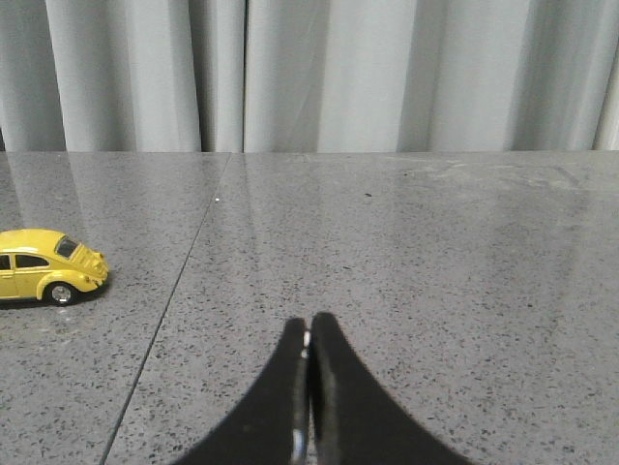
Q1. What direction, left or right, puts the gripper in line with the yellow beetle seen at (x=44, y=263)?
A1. left

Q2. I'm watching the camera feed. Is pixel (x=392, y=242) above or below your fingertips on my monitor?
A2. above

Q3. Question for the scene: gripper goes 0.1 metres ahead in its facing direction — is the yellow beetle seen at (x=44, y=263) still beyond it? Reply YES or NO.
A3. YES

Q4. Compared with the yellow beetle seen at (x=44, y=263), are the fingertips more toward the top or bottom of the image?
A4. bottom

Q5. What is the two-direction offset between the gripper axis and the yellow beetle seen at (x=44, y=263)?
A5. 0.170 metres to the left, 0.061 metres down

